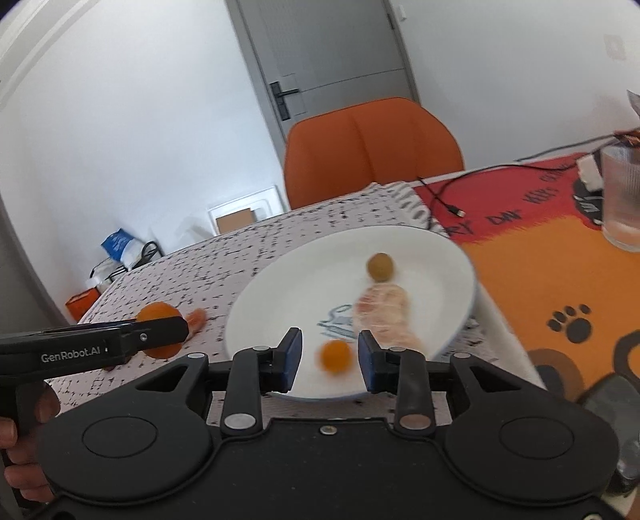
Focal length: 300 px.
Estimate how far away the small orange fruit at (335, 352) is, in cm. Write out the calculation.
Real span ≈ 2.5 cm
Opposite edges: (335, 339), (335, 375)
Span in the image = 375 - 339 = 36 px
Distance from the camera = focal length · real span / span in the image = 300 · 2.5 / 36 = 20.8 cm
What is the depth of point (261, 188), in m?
1.723
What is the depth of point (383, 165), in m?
0.775
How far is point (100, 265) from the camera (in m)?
1.683
